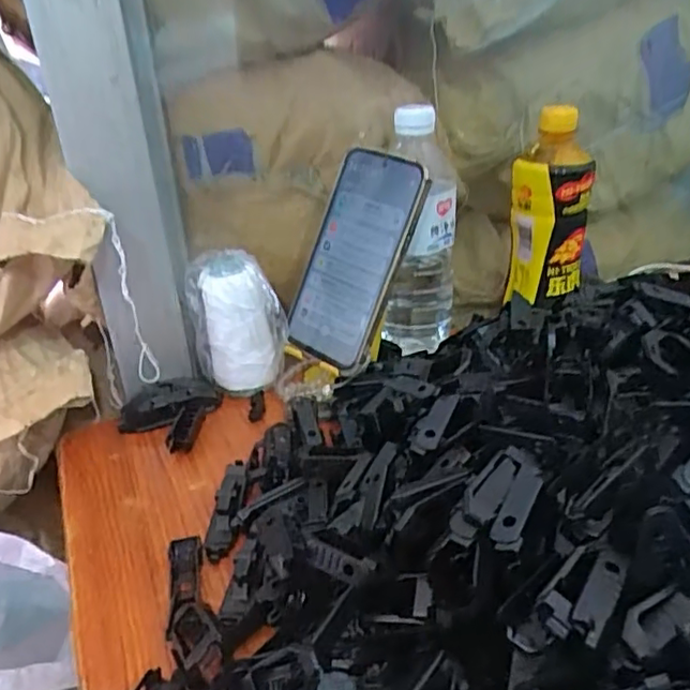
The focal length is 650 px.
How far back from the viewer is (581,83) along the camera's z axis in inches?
27.35

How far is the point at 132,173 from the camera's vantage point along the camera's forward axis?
503 millimetres

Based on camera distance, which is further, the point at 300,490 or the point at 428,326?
the point at 428,326

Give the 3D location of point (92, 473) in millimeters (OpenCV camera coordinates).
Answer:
(-184, 93, 476)

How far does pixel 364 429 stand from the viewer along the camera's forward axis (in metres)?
0.450

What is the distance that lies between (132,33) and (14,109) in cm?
10.9

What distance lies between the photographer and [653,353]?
1.123 ft

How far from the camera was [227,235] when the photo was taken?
23.23 inches

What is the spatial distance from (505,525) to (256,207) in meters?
0.399

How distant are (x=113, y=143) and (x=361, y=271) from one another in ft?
0.687

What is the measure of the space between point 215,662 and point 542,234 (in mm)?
433

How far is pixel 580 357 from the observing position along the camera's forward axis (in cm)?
35.3

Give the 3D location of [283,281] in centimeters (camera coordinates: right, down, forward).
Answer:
(-6.2, -6.5, 66.1)

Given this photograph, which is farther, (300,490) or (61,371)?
(61,371)

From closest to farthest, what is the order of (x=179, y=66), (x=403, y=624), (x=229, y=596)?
(x=403, y=624), (x=229, y=596), (x=179, y=66)

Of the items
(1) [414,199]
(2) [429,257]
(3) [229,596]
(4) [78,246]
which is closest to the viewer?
(3) [229,596]

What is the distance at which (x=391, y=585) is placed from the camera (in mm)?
292

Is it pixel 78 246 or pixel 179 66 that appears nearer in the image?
pixel 78 246

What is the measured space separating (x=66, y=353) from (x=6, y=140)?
0.551ft

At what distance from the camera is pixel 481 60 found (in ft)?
2.178

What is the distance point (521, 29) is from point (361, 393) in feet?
1.353

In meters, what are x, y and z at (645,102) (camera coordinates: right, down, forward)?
(0.332, -0.268, 0.721)

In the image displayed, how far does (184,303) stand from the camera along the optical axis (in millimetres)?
532
